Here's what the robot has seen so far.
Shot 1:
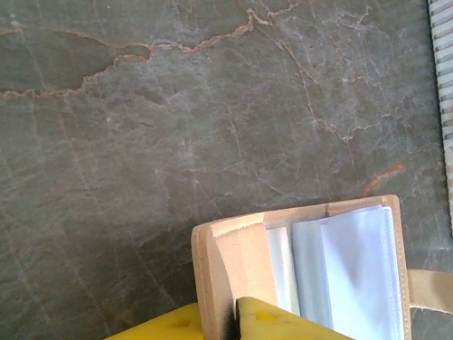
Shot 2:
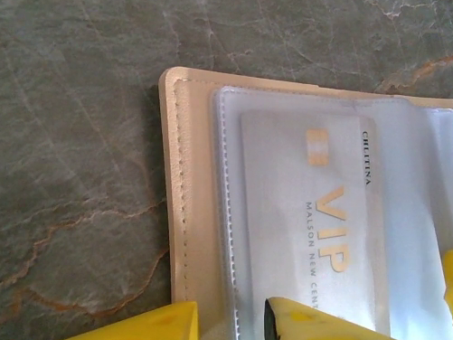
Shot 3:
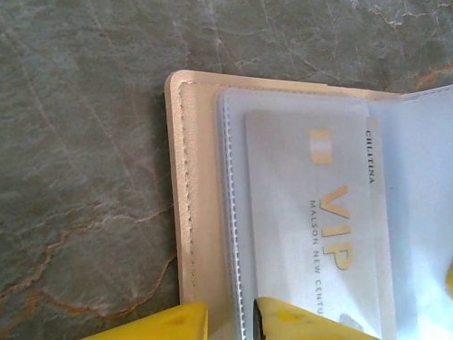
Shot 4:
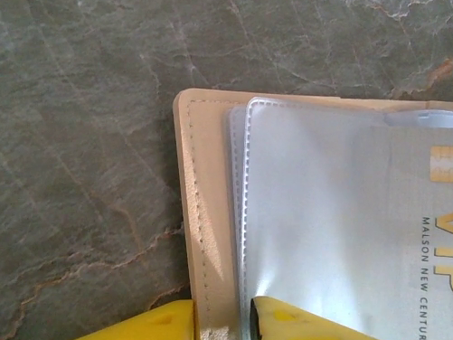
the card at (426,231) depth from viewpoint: 0.118 m.
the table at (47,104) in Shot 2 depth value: 0.084 m.
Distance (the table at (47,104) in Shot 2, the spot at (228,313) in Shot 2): 0.069 m.
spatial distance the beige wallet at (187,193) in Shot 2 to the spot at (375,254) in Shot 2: 0.072 m.
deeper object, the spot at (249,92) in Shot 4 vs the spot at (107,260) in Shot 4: The spot at (249,92) in Shot 4.
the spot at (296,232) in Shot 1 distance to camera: 0.140 m.
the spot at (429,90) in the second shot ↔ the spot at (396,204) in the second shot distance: 0.071 m.
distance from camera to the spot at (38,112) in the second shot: 0.082 m.
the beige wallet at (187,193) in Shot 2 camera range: 0.091 m.
